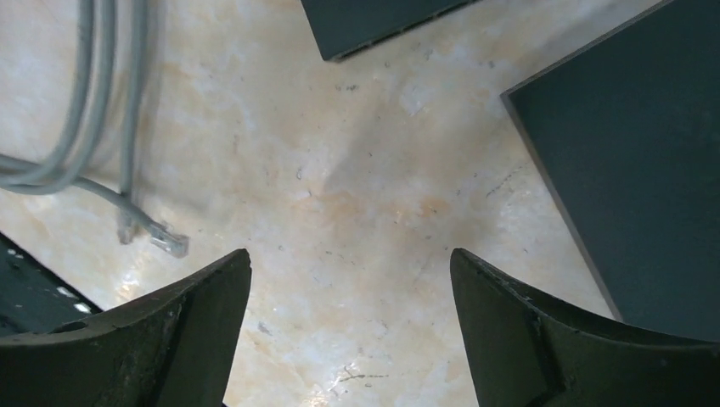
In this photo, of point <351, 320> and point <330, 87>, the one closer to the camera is point <330, 87>.
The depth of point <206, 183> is 21.1cm.
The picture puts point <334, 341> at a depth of 22.5cm.
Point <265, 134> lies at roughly 19.5cm from the camera.
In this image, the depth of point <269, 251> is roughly 21.6cm.
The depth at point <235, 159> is 20.3cm.
